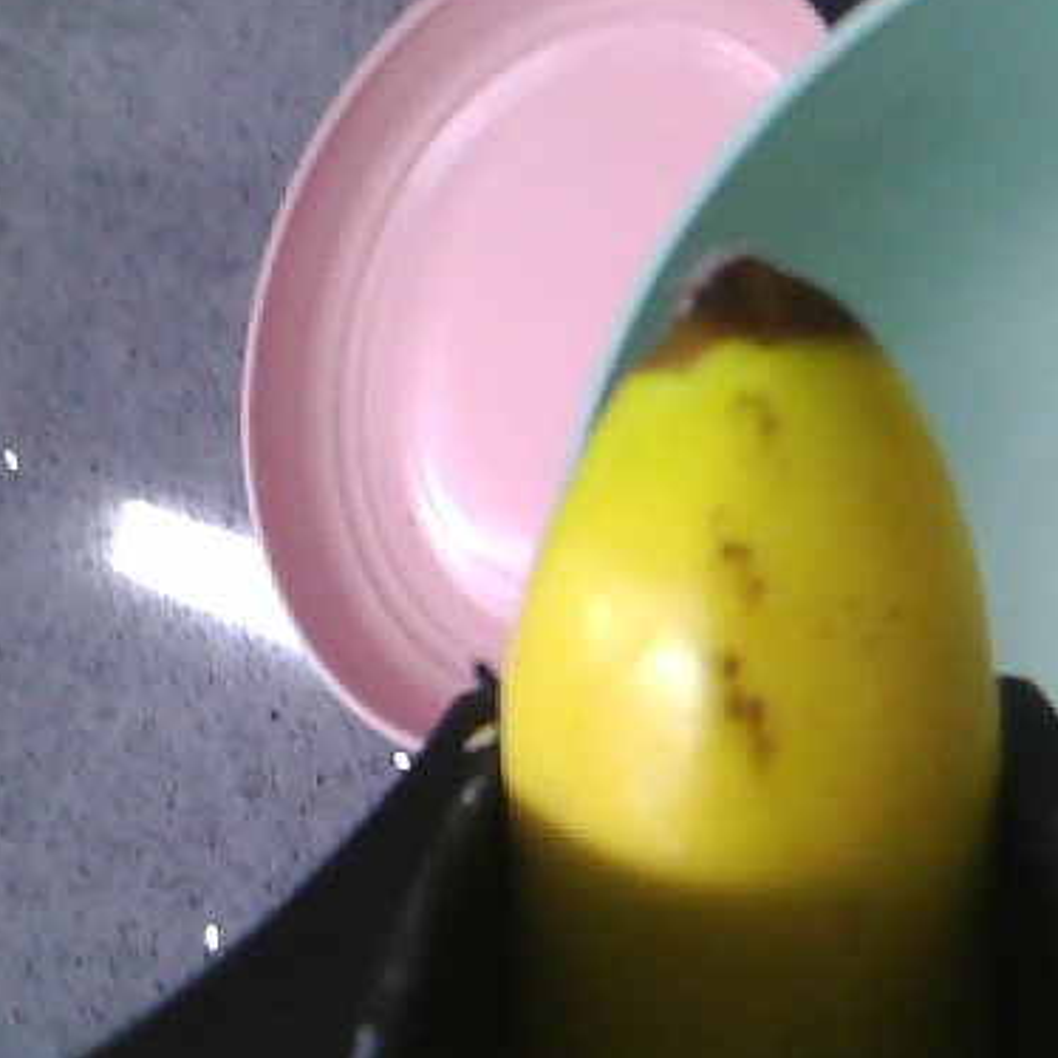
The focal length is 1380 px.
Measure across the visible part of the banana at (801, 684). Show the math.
Real size ≈ 3.5 cm
Edge pixels: (504, 684), (994, 684)
Apparent size = 994 − 504 = 490 px
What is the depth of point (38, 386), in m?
0.50
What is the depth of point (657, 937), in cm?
8.8
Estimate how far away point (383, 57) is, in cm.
37.7
